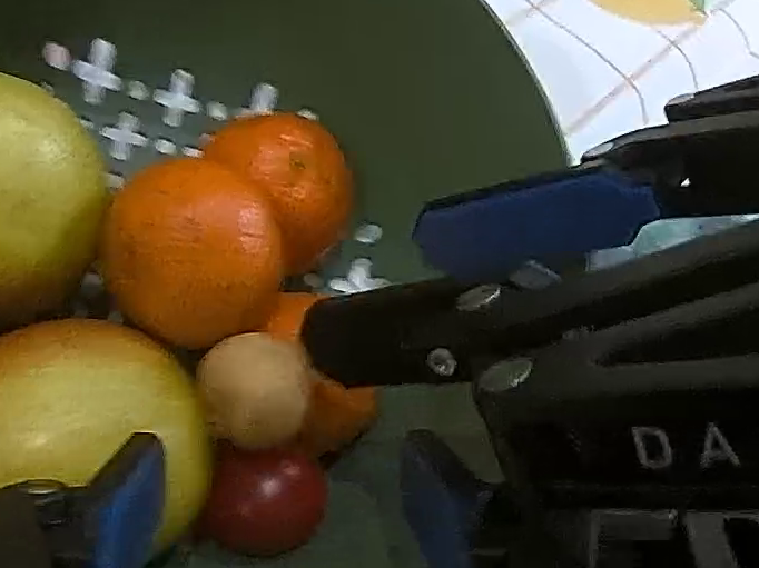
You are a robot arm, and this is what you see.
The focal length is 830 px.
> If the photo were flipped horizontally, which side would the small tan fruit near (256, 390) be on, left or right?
right
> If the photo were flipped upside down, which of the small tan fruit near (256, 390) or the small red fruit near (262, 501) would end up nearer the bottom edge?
the small tan fruit
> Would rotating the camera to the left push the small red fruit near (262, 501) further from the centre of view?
no
